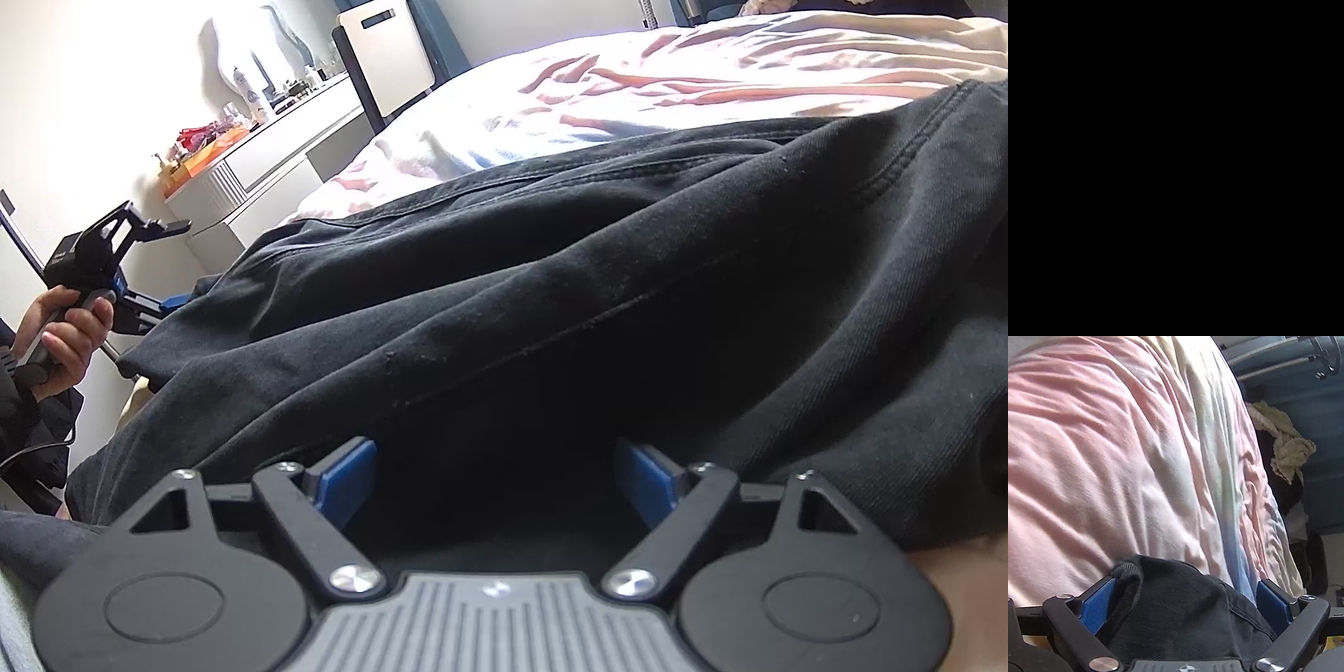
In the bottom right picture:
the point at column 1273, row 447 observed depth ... 1.482 m
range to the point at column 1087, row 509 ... 0.167 m
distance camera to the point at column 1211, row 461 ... 0.392 m
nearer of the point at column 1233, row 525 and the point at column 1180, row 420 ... The point at column 1180, row 420
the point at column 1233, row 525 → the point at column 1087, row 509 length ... 0.288 m
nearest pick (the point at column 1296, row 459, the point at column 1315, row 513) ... The point at column 1296, row 459
